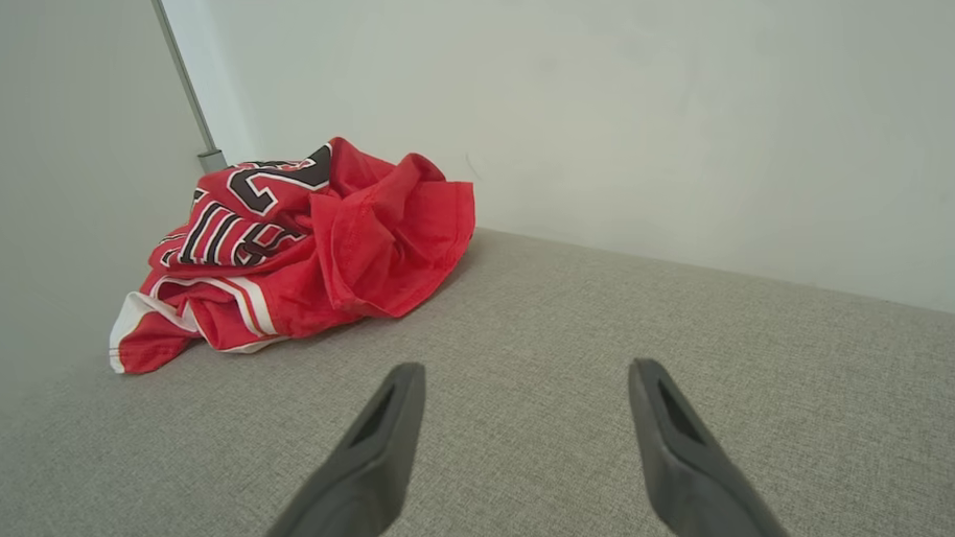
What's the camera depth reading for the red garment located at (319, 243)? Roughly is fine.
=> about 33 centimeters
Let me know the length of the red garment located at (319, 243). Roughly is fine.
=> about 25 centimeters
